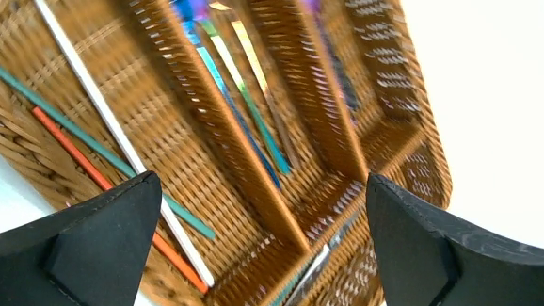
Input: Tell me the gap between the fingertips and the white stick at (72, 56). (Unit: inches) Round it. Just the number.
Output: 6
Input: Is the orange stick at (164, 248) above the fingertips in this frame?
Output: no
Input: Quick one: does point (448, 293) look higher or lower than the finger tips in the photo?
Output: lower
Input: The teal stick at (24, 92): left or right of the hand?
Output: left
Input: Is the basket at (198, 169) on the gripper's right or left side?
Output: left
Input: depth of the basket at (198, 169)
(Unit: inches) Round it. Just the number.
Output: 11
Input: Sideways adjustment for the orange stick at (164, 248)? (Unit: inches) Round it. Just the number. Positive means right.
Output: -3
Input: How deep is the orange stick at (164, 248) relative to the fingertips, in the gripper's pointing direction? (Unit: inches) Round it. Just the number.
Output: 1
